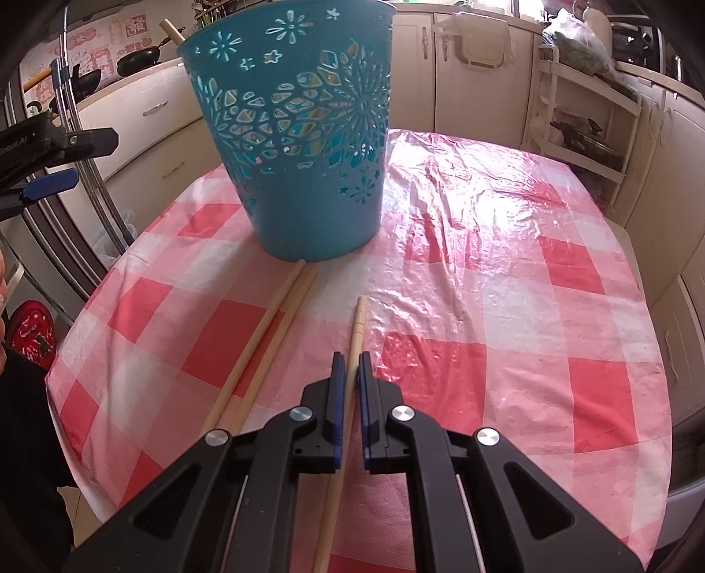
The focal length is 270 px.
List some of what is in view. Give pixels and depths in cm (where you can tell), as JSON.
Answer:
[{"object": "teal cut-out basket", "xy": [303, 146], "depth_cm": 11.6}, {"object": "red-and-white checked tablecloth", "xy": [506, 309], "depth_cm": 14.4}, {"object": "white shelf rack", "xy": [586, 115]}]

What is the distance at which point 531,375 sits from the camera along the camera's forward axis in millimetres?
115

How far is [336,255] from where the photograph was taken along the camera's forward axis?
18.3 cm

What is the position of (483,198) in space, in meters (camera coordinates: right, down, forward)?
(0.122, -0.090, 0.220)

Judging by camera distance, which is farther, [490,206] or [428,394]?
[490,206]

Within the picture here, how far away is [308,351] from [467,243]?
0.437ft

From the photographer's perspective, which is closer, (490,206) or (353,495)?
(353,495)

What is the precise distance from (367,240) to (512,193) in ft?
0.552

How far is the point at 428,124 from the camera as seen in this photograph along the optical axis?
0.914 m

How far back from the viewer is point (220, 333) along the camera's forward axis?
0.150m

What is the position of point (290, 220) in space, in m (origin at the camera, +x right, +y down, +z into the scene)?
(-0.037, -0.045, 0.155)

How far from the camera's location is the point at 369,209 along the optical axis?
6.77 inches

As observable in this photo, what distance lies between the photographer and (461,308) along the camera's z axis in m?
0.147

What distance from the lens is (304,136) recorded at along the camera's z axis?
0.112m

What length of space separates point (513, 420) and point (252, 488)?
0.114 metres

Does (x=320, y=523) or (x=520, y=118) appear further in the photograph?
(x=520, y=118)

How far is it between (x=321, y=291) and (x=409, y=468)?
0.119 meters

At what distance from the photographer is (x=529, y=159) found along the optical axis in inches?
11.04
